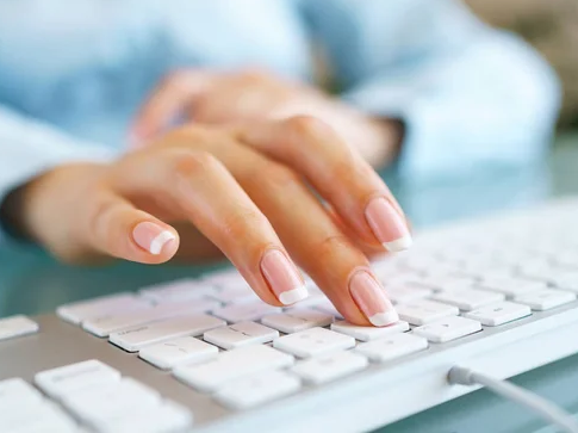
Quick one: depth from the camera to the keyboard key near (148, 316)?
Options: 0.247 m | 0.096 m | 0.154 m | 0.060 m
0.247 m
